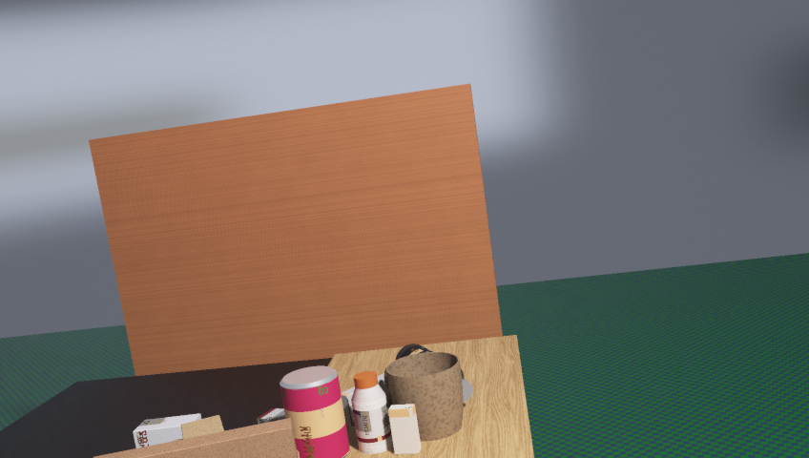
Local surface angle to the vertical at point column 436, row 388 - 1°
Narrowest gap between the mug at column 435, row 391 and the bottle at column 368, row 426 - 1 cm
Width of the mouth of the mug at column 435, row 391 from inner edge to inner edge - 9 cm
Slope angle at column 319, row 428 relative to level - 90°
